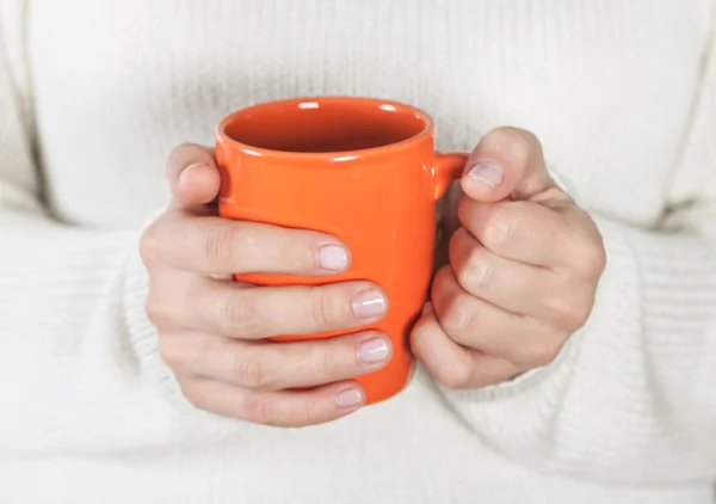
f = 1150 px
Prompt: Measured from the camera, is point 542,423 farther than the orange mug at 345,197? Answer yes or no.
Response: yes

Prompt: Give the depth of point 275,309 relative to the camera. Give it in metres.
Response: 0.432 m

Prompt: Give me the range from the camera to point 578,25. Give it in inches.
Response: 22.0 in

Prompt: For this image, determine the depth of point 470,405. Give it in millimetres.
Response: 534 mm

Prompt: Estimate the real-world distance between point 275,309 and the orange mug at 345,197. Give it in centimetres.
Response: 5.4 cm

